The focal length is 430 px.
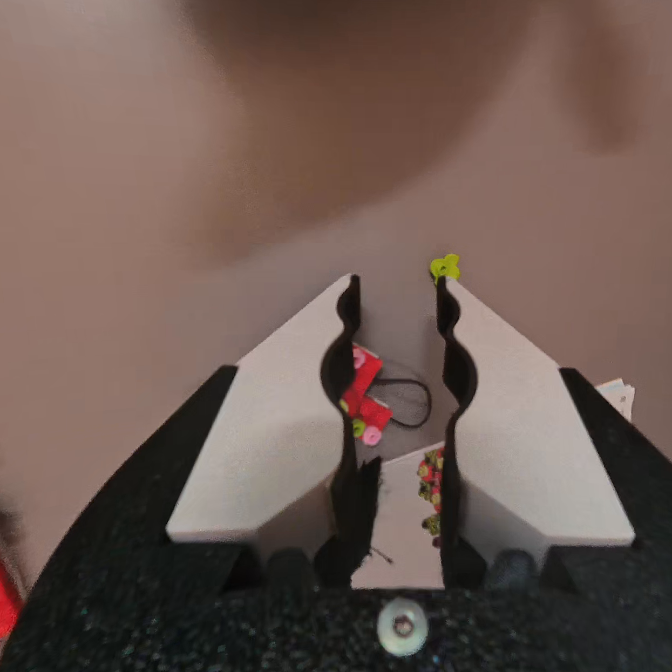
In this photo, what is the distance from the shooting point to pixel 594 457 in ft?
0.227

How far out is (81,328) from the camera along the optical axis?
0.160m

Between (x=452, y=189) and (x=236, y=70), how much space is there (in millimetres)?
88

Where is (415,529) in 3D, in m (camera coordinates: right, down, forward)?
(0.039, 0.090, 0.204)

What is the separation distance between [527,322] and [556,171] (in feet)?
0.225

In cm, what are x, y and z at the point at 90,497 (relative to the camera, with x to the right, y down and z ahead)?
(-8.6, 5.8, 17.4)

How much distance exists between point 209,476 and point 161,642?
2.5cm

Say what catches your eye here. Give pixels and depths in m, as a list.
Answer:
- instruction booklet (401,518): 0.201 m
- grey table (104,142): 0.148 m

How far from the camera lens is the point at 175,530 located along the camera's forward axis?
68mm

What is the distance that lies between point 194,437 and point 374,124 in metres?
0.131

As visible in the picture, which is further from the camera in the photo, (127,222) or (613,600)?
(127,222)

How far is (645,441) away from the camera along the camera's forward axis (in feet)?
0.232

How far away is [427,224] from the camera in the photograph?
173mm

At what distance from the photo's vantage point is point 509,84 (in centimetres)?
16.6

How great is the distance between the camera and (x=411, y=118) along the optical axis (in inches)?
6.39

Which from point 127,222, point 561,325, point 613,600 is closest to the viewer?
point 613,600

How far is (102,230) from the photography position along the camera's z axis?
15.4cm
